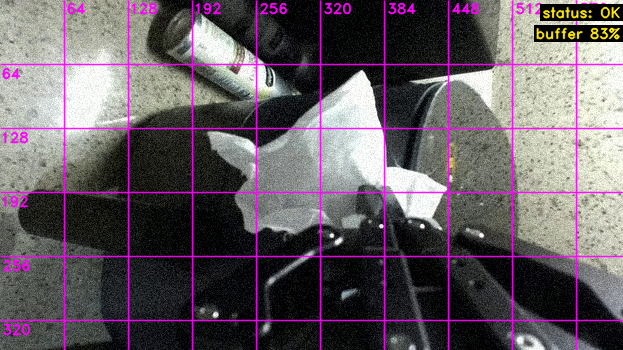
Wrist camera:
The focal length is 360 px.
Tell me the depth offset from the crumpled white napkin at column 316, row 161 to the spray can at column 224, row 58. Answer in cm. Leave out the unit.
20.4

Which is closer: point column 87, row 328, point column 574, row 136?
point column 87, row 328

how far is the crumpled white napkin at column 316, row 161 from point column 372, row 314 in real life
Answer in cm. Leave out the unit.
10.6

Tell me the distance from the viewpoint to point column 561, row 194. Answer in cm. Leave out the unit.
38.1

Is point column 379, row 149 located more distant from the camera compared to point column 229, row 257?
No.

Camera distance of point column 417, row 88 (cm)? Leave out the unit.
20.8

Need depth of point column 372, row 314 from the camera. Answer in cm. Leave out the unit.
7.5

